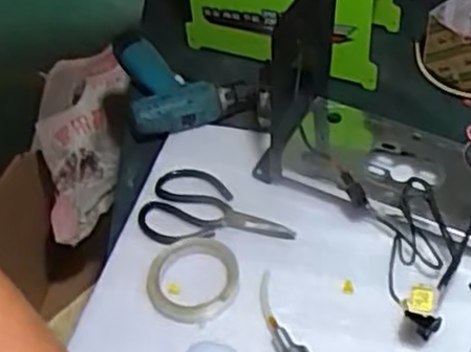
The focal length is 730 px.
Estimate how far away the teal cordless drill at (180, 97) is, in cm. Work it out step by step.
Endpoints: (133, 86), (258, 87)
Actual span ≈ 17.8 cm
Span in the image = √((258 − 133)² + (87 − 86)²) = 125 px
Depth = focal length × actual span ÷ span in the image = 730 × 17.8 ÷ 125 = 104.0 cm
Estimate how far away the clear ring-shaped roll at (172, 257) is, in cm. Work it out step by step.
Endpoints: (146, 280), (239, 280)
Actual span ≈ 10.4 cm
Span in the image = 239 − 146 = 93 px
Depth = focal length × actual span ÷ span in the image = 730 × 10.4 ÷ 93 = 81.6 cm
